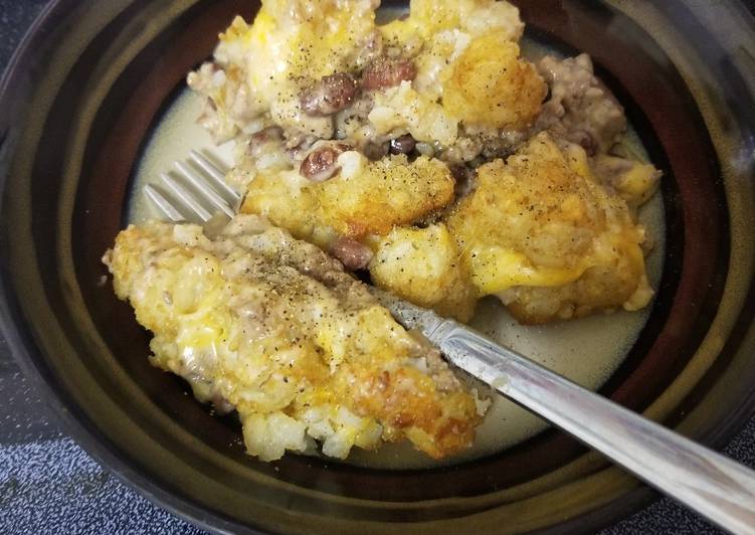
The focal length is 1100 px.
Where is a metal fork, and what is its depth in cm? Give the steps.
Pixel: (194, 192)
Edges: (144, 193), (236, 191)
Size in the image = √((236 − 144)² + (193 − 191)²) = 92 px
Real size ≈ 3.0 cm
Distance from the camera = focal length × real size ÷ size in the image = 1100 × 3.0 ÷ 92 = 35.9 cm
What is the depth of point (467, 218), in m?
0.33
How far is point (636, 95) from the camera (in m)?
0.36
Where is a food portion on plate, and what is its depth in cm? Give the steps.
Pixel: (289, 342)
Edges: (114, 248), (469, 441)
Size in the image = √((469 − 114)² + (441 − 248)²) = 404 px
Real size ≈ 11.3 cm
Distance from the camera = focal length × real size ÷ size in the image = 1100 × 11.3 ÷ 404 = 30.8 cm
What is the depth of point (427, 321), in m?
0.31
